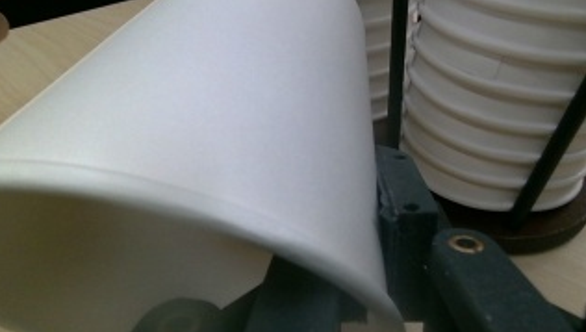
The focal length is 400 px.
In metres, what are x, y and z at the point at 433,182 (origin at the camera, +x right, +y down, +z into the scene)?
(0.061, 0.007, 0.172)

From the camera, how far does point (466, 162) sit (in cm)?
15.7

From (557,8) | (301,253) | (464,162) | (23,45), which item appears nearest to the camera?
(301,253)

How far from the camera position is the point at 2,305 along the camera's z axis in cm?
9.3

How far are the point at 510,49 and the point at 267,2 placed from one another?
3.24 inches

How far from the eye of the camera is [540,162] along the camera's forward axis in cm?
14.1

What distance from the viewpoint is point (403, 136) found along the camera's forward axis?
7.38 inches

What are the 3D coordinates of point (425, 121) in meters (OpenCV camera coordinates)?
(0.056, -0.019, 0.165)

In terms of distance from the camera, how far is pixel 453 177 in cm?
16.4

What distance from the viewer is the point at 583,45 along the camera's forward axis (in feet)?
0.385

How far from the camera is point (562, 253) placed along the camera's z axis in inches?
6.50

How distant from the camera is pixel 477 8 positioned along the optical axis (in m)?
0.128

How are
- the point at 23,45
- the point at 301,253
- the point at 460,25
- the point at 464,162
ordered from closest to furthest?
the point at 301,253
the point at 460,25
the point at 464,162
the point at 23,45

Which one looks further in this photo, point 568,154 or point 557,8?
point 568,154

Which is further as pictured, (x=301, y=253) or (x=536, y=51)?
(x=536, y=51)

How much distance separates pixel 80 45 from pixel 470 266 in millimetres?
412

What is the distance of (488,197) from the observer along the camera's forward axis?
0.161m

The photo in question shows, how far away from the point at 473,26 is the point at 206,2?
3.59 inches

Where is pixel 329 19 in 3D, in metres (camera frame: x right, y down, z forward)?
(0.010, -0.041, 0.112)

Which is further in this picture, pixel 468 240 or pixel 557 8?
pixel 557 8

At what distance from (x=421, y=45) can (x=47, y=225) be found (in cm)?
13.9

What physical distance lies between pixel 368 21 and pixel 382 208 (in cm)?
13.7
